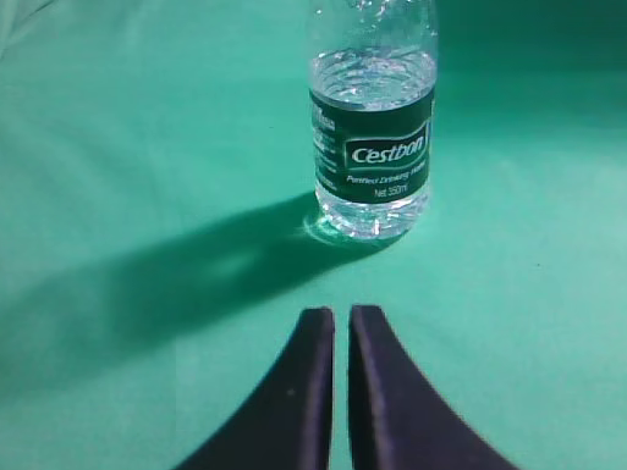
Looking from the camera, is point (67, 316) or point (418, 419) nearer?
point (418, 419)

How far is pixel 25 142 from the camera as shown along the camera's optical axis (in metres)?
0.403

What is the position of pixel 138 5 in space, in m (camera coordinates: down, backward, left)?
(-0.216, -0.559, 0.164)

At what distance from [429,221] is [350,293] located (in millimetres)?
65

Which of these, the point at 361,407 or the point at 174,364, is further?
the point at 174,364

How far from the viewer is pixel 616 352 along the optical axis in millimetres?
258

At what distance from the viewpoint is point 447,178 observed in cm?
34.6

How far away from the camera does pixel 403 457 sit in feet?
0.236

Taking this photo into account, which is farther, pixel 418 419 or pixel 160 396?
pixel 160 396

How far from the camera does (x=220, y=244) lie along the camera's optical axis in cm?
32.1

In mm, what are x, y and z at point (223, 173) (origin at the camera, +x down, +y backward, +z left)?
(-37, -365, 55)

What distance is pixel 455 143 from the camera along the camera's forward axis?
37.0 centimetres

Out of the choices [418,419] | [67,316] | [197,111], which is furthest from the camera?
[197,111]

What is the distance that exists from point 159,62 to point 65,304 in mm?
245

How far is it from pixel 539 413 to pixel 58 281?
0.233 metres

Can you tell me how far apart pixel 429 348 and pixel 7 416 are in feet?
0.584

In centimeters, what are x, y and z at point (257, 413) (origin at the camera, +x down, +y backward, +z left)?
(2.4, -8.2, 0.7)

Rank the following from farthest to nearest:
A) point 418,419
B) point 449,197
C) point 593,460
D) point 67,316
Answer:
point 449,197, point 67,316, point 593,460, point 418,419

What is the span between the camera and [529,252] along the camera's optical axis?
301 mm

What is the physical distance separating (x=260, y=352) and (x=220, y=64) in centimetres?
27.8

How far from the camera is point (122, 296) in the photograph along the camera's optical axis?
30.0 centimetres

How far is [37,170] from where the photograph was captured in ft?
1.246

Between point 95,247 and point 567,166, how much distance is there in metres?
0.267
